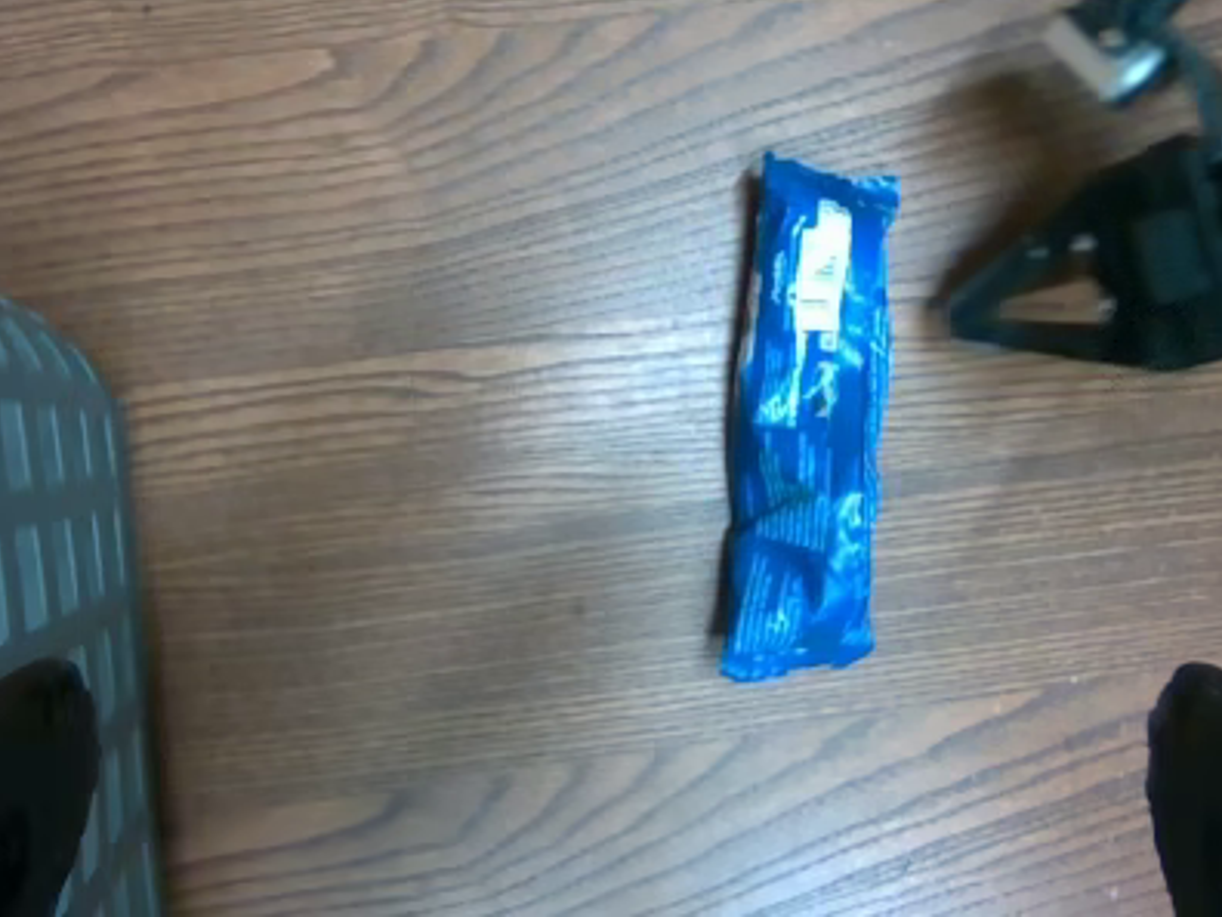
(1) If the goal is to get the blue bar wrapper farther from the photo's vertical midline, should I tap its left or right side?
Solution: left
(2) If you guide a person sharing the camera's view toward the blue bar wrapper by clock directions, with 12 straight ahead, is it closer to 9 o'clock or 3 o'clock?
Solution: 3 o'clock
